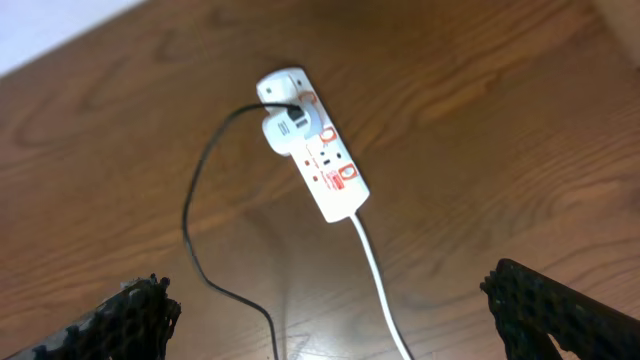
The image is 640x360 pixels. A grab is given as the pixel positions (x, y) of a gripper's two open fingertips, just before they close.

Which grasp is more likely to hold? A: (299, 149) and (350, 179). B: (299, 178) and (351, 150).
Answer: B

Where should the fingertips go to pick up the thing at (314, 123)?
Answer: [[294, 176], [352, 145]]

